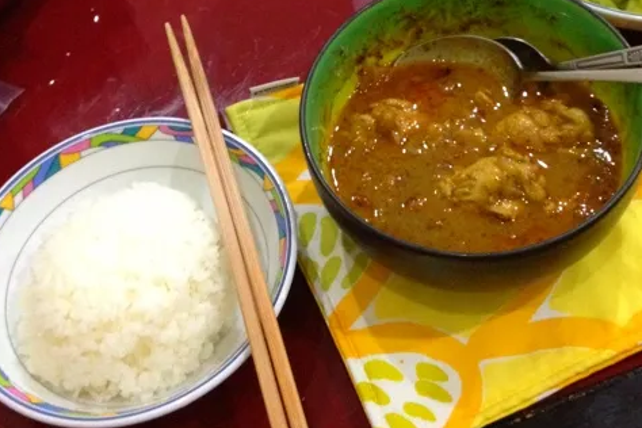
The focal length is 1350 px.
what is distance of the black and green bowl near x=455, y=18 to the camera
Answer in m. Answer in JSON.
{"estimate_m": 0.648}
Range to the chopstick pair, in m? Answer in JSON.
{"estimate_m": 0.583}
does the yellow patterned placemat exceed 0.35 m in distance from the camera
Answer in JSON.
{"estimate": true}
What distance is there between the black and green bowl near x=455, y=18 and the chopstick pair near x=239, y=252, in m? Answer in JSON.
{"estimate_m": 0.155}
